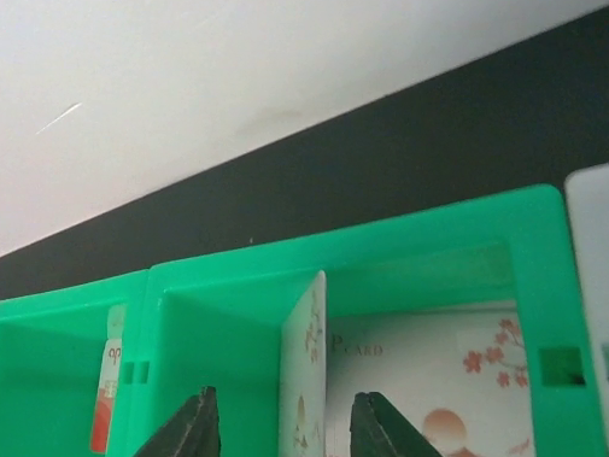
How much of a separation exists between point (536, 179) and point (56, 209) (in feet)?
1.000

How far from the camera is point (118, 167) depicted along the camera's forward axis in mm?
279

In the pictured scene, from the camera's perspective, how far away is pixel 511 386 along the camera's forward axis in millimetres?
132

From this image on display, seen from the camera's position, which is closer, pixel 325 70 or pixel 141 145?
pixel 325 70

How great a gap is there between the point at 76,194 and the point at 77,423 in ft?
0.500

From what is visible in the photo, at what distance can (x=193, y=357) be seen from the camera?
149 millimetres

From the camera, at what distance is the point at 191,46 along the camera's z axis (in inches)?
7.74

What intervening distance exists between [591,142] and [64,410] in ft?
0.844

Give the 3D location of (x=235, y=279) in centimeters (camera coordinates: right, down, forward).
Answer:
(-2.0, 1.4, 13.3)

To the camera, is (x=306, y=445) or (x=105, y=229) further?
(x=105, y=229)

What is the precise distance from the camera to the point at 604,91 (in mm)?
171

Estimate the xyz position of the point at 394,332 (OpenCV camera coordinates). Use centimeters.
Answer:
(2.9, 3.4, 15.4)

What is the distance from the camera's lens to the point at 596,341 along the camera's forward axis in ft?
0.269

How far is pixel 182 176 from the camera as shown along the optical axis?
289mm

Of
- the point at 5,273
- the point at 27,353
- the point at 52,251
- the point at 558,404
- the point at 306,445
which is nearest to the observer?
the point at 558,404

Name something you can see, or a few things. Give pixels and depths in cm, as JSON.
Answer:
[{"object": "white floral card", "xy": [303, 398], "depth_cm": 13.1}]

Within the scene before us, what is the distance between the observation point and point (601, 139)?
166 millimetres

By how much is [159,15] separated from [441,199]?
0.131m
